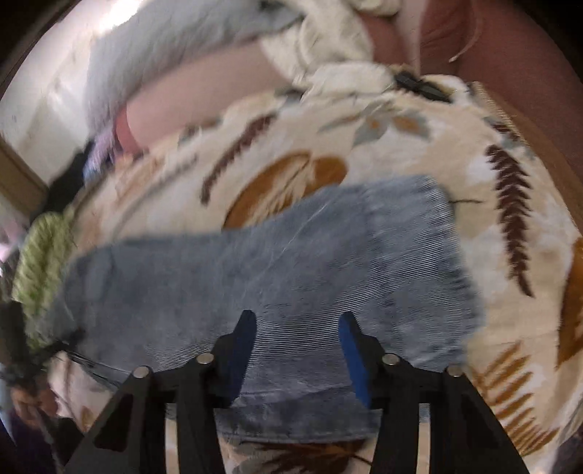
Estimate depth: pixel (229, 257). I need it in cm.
That's 21.0 centimetres.
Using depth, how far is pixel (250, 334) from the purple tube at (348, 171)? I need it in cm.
The camera can't see the purple tube from here.
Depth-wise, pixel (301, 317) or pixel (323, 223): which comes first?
Pixel (301, 317) is in front.
